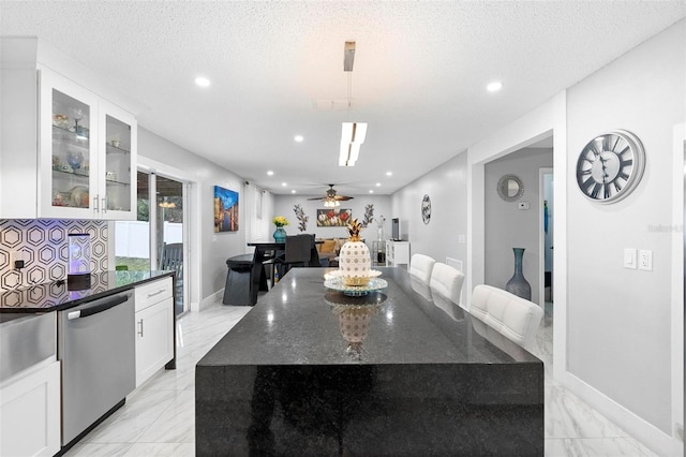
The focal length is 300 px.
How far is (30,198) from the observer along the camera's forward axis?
5.91ft

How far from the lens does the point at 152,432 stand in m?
1.88

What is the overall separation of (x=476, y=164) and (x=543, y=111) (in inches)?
55.7

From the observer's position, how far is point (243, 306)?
4812mm

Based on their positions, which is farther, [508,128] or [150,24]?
[508,128]

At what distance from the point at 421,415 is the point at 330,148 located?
12.3ft

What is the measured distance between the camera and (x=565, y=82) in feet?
7.43

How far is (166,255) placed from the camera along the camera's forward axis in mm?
4125

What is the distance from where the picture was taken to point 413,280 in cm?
217

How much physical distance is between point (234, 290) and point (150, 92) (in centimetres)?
323

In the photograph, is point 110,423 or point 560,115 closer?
point 110,423

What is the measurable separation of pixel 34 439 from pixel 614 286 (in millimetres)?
3412

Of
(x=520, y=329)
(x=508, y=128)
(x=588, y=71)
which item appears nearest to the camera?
(x=520, y=329)

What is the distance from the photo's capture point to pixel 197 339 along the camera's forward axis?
342 cm

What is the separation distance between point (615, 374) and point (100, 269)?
4.08 m

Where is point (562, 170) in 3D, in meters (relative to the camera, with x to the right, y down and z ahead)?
(1.78, -0.47, 2.41)

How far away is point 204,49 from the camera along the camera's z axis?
6.04ft

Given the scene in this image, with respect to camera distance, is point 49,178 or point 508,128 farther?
point 508,128

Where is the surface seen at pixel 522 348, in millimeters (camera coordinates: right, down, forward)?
(590, 393, 979)

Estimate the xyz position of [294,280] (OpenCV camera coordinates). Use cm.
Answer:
(-36, 38, 217)

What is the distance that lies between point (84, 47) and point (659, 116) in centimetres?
343

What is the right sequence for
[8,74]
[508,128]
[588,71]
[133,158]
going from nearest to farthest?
[8,74] → [588,71] → [133,158] → [508,128]

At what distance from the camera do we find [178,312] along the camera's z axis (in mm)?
4352
